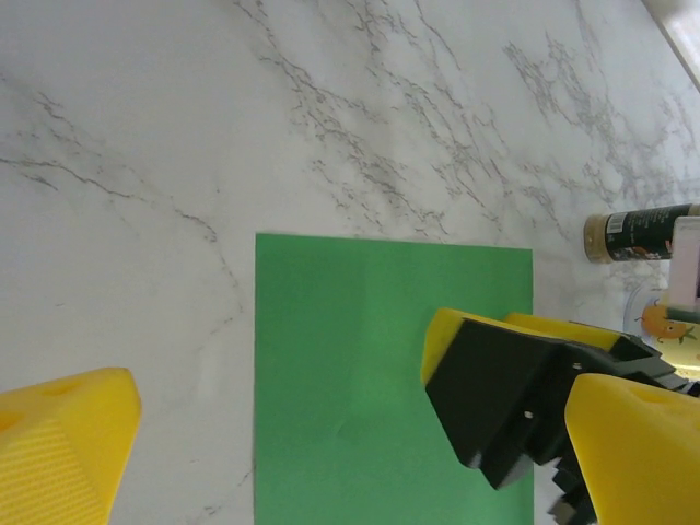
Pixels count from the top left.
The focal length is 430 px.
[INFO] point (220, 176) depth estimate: 16.6 centimetres
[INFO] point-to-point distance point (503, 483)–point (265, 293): 11.7 centimetres
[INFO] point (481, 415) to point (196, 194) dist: 13.7 centimetres
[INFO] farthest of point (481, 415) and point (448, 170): point (448, 170)
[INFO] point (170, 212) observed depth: 15.5 centimetres
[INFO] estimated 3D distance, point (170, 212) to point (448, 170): 15.2 centimetres
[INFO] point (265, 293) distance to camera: 17.6 centimetres
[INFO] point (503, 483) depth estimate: 15.8 centimetres
